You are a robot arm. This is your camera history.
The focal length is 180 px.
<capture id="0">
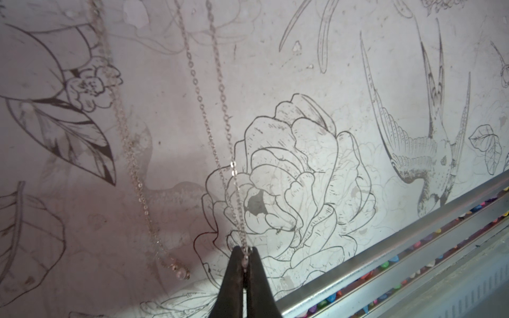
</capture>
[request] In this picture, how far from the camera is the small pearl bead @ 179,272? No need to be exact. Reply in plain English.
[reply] 107 mm.
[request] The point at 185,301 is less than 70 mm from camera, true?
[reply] no
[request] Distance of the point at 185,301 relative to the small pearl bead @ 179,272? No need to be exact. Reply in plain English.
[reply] It's about 20 mm.
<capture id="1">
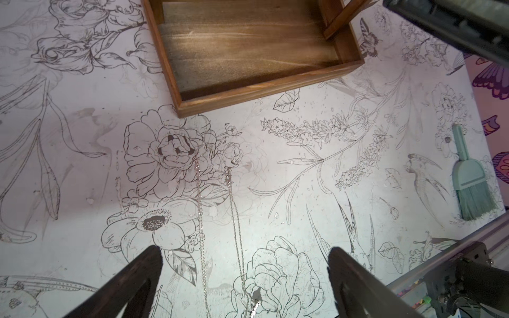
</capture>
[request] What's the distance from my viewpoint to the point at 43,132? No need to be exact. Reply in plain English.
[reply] About 179 mm from the camera.
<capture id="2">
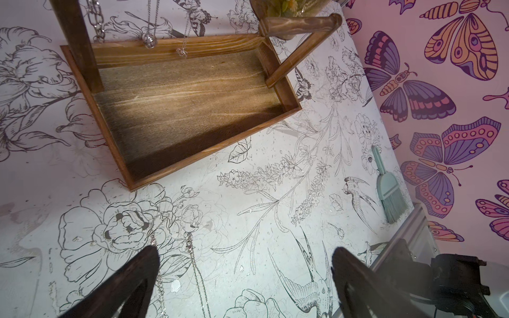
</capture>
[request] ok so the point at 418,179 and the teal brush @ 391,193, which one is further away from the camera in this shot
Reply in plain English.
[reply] The point at 418,179 is the more distant one.
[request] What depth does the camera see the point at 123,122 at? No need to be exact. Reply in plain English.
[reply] The camera is 217 mm from the point at 123,122.
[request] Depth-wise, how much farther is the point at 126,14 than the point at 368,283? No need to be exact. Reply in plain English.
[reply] 182 mm farther.
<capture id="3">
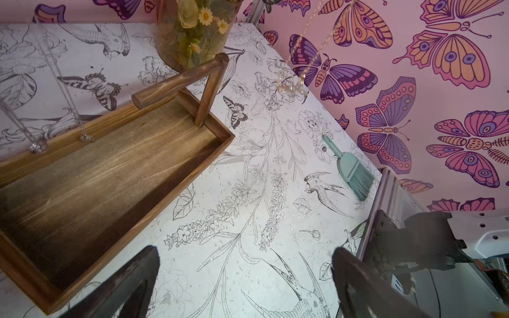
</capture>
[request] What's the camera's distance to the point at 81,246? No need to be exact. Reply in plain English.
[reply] Around 213 mm.
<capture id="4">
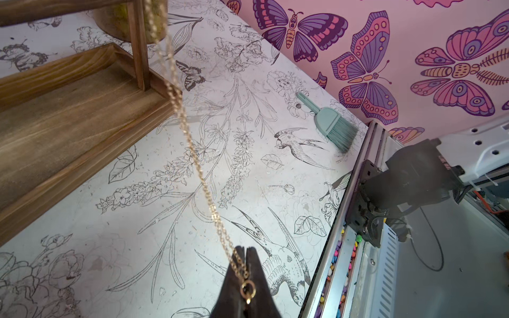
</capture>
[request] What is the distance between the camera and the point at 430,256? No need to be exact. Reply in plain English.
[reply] The depth is 363 mm.
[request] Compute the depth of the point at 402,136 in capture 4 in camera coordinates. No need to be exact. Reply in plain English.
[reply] 566 mm.
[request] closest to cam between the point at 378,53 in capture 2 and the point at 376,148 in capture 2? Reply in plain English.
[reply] Closer: the point at 376,148 in capture 2
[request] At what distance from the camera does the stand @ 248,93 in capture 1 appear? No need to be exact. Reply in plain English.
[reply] Approximately 221 mm.
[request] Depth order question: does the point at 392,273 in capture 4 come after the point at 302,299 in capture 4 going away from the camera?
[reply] yes
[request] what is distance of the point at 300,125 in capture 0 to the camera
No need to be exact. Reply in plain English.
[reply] That's 118 mm.
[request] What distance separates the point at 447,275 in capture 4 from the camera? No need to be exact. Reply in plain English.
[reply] I'd say 353 mm.
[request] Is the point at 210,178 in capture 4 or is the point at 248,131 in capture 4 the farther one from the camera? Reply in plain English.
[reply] It would be the point at 248,131 in capture 4.
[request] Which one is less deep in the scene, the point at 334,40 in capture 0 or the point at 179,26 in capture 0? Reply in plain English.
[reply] The point at 179,26 in capture 0 is the nearer one.
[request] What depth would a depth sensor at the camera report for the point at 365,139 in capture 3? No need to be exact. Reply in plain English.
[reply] Somewhere near 640 mm.
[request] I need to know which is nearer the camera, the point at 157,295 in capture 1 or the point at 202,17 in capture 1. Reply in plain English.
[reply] The point at 157,295 in capture 1 is closest.
